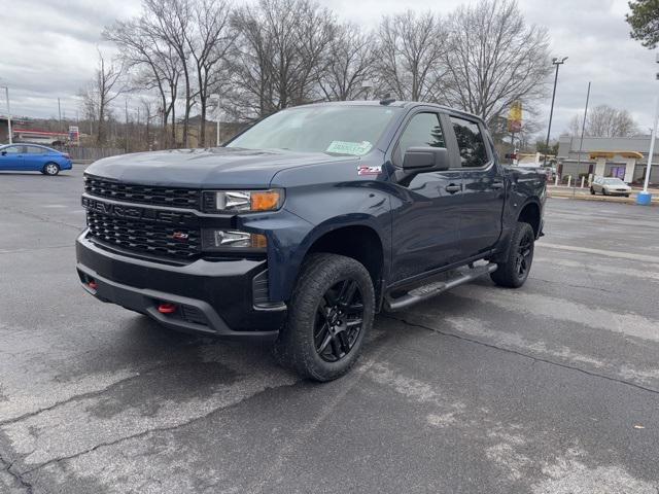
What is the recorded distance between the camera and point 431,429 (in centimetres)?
293

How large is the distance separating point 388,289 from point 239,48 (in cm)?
4638

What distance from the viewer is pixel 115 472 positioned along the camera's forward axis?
243 centimetres

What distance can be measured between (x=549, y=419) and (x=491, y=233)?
259 cm

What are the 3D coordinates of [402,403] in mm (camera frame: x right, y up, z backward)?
(456, -987, -3219)

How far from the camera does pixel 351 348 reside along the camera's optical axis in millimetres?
3607

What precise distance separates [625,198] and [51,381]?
35.7 m

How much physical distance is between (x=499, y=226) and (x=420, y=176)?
1.88 m

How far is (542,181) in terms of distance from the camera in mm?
6609

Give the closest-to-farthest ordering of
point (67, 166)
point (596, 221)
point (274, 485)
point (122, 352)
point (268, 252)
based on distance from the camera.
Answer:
point (274, 485) → point (268, 252) → point (122, 352) → point (596, 221) → point (67, 166)

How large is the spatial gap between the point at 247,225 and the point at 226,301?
0.43m

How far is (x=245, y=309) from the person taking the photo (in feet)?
9.39

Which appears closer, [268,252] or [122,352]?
[268,252]

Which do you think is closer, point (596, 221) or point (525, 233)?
point (525, 233)

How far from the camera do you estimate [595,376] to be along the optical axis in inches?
147

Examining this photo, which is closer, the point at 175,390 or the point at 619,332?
the point at 175,390

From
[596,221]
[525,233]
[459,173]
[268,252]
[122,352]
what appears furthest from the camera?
[596,221]

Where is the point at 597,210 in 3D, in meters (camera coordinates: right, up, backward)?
(11.73, 1.60, -22.41)

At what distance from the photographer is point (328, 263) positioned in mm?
3266

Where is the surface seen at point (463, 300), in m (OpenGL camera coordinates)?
(1.50, -0.59, -5.73)

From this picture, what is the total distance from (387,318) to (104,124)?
65416mm

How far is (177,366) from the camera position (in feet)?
11.8

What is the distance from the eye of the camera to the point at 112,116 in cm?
6500
